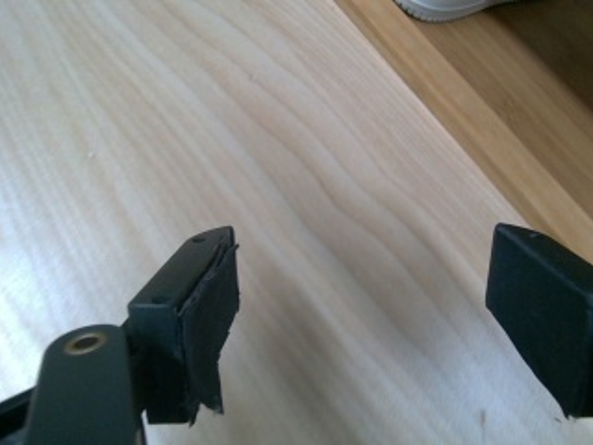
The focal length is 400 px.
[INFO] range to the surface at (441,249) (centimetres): 16.5
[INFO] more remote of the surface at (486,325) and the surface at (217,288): surface at (486,325)
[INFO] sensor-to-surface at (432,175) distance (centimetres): 17.8
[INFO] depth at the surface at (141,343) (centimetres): 6.9
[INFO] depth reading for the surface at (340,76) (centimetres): 19.2
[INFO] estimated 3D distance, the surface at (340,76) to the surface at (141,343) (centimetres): 15.9
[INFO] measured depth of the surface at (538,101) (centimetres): 20.3
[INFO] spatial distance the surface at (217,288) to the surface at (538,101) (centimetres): 20.3
